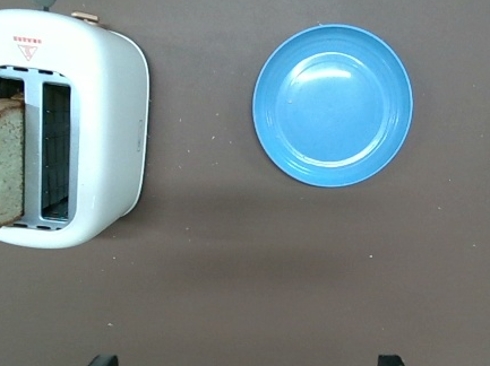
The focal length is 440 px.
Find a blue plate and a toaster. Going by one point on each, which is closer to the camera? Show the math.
Blue plate: at (333, 93), depth ≈ 55.4 cm
Toaster: at (78, 72), depth ≈ 39.0 cm
Comparison: 39.0 < 55.4
Closer: toaster
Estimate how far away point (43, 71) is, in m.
0.39
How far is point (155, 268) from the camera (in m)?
0.60
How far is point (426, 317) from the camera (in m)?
0.64
